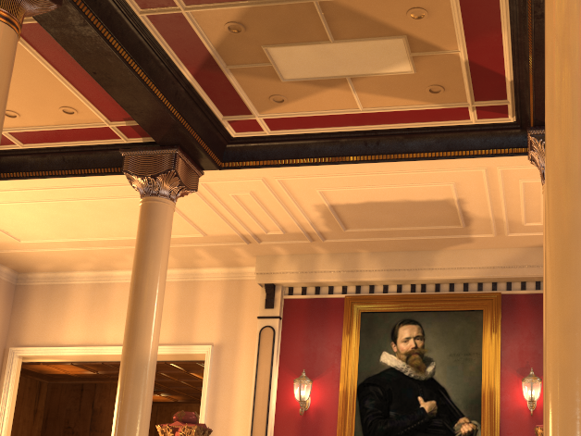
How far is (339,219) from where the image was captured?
11658 mm

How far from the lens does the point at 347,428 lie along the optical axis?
12.3m

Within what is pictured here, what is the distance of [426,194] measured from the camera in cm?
1059

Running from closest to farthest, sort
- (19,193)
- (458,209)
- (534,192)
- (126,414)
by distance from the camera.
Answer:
(126,414) < (534,192) < (458,209) < (19,193)

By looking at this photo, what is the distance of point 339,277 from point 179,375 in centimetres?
456

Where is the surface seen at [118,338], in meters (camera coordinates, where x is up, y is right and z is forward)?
(-2.10, -2.91, 14.35)

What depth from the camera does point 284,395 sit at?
1282 centimetres

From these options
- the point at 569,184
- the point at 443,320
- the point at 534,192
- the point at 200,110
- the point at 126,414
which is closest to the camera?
the point at 569,184

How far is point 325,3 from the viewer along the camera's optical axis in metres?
6.91

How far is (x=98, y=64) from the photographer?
24.8 ft

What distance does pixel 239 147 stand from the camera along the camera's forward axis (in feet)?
30.6

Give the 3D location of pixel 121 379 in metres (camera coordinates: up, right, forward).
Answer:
(-1.63, -1.66, 8.29)

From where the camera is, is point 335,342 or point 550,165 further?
point 335,342

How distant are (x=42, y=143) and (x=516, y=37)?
5.59 metres

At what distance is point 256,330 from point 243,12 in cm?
740

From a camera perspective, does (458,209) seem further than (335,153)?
Yes

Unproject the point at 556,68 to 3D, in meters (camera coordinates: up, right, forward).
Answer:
(0.87, 1.53, 4.66)

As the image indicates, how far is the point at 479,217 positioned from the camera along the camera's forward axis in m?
11.1

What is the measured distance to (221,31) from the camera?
7.46 meters

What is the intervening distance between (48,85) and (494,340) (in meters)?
7.20

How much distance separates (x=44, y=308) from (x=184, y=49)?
337 inches

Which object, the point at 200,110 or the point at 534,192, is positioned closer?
the point at 200,110

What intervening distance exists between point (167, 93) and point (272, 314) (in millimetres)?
5878
